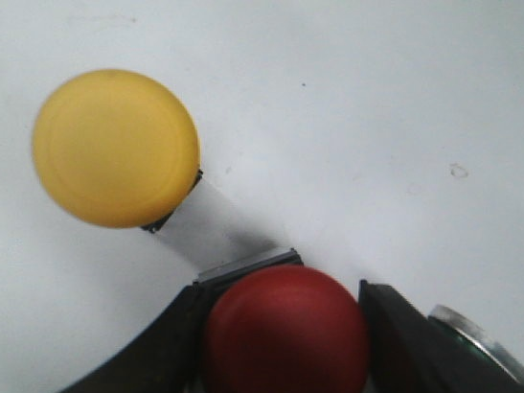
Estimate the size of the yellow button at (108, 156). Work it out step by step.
Real size ≈ 3.8 cm
Edges: (65, 209), (166, 88)
Size in the image = √((166 − 65)² + (209 − 88)²) = 158 px
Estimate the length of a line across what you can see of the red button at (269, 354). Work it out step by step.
Real size ≈ 3.7 cm
Edges: (203, 354), (368, 354)
Size in the image = 368 − 203 = 165 px
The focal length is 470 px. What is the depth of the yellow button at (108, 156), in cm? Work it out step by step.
Depth = focal length × real size ÷ size in the image = 470 × 3.8 ÷ 158 = 11.3 cm
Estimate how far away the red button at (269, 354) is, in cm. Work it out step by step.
Depth = focal length × real size ÷ size in the image = 470 × 3.7 ÷ 165 = 10.5 cm
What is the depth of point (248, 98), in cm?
19.5
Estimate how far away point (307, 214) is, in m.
0.200
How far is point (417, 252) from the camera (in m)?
0.211
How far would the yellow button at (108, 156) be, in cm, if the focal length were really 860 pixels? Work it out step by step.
Depth = focal length × real size ÷ size in the image = 860 × 3.8 ÷ 158 = 20.7 cm
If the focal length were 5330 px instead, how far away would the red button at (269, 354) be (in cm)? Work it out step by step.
Depth = focal length × real size ÷ size in the image = 5330 × 3.7 ÷ 165 = 119.5 cm
